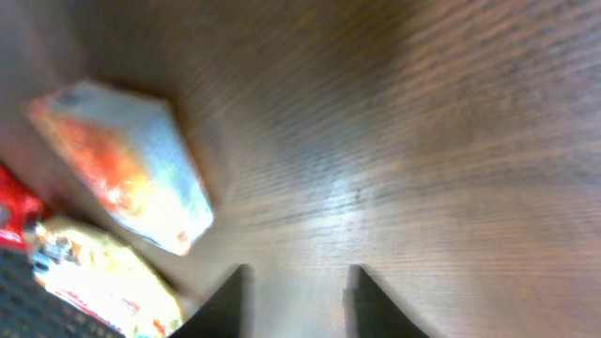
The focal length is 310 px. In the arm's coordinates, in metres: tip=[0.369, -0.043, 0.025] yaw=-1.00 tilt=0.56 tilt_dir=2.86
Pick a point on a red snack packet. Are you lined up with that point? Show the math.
Red snack packet: pixel (22, 206)
Going straight down, the gripper lands at: (334, 206)
Gap right in the image ≈ -0.370 m
Gap up in the image ≈ -0.193 m
Image right, in the arm's axes = (cos(yaw), sin(yaw)) = (cos(-1.00), sin(-1.00)) = (0.540, -0.841)
Image up, in the arm's axes = (-sin(yaw), cos(yaw)) = (0.841, 0.540)
Move = gap right × image right + gap up × image up = -0.370 × (0.540, -0.841) + (-0.193) × (0.841, 0.540) = (-0.362, 0.207) m
New position = tip + move = (0.369, -0.043) + (-0.362, 0.207) = (0.007, 0.164) m
Length of the move = √((-0.362)² + 0.207²) = 0.417 m
Lined up (within 0.02 m)? 0.417 ≥ 0.02, so no
